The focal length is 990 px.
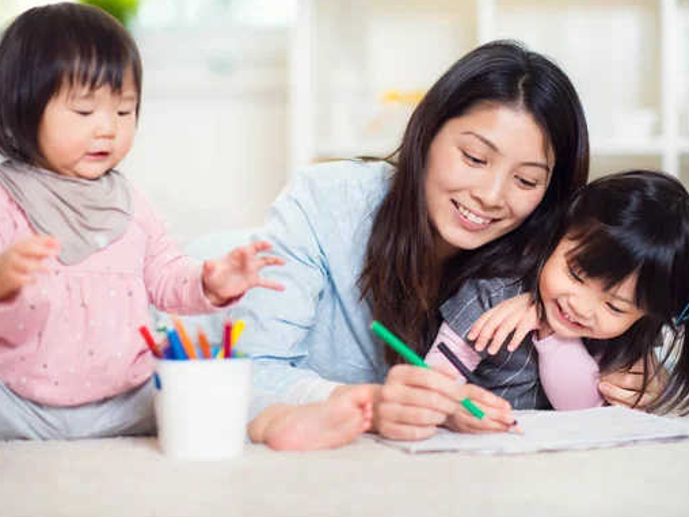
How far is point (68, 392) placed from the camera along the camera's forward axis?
3.63ft

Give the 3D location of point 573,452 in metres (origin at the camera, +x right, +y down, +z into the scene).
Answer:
(0.24, 0.21, 1.05)

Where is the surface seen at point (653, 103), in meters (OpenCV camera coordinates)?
(1.03, -0.52, 3.31)

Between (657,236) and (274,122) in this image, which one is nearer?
(657,236)

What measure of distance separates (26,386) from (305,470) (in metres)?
0.35

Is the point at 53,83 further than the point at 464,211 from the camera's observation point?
No

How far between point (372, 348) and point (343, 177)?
0.26m

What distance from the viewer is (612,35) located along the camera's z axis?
10.9 feet

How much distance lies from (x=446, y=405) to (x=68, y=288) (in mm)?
435

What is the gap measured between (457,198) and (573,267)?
0.61 feet

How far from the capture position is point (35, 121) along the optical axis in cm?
109

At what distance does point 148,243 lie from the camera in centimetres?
121

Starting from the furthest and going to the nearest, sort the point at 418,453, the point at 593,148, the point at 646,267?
1. the point at 593,148
2. the point at 646,267
3. the point at 418,453

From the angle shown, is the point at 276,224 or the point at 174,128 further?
the point at 174,128

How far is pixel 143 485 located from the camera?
900mm

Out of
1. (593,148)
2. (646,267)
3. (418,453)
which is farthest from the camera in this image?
(593,148)

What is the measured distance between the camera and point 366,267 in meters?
1.44

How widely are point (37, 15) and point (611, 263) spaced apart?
75cm

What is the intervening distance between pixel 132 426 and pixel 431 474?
0.39m

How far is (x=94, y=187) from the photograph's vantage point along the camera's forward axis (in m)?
1.15

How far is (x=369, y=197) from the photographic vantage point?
4.93 ft

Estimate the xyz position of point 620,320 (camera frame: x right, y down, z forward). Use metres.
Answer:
(0.36, 0.08, 1.29)

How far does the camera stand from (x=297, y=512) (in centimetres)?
81
